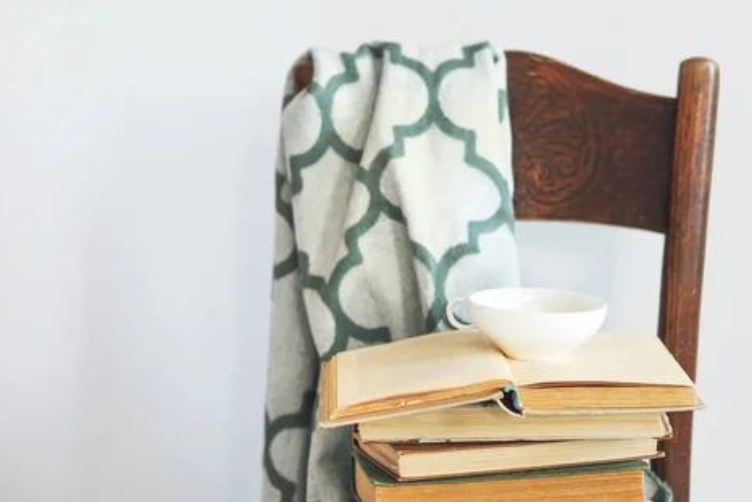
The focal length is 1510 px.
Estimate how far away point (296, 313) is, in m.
1.250
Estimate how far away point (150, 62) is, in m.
1.424
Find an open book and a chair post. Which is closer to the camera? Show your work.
Open book: at (501, 378), depth ≈ 99.3 cm
Chair post: at (688, 257), depth ≈ 123.8 cm
Depths: 99.3 < 123.8
Closer to the camera: open book
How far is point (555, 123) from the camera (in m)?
1.252
